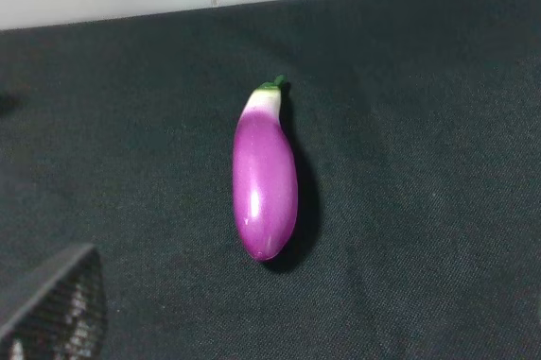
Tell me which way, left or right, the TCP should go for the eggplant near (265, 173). Left
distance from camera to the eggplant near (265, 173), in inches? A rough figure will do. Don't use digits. Seventeen inches
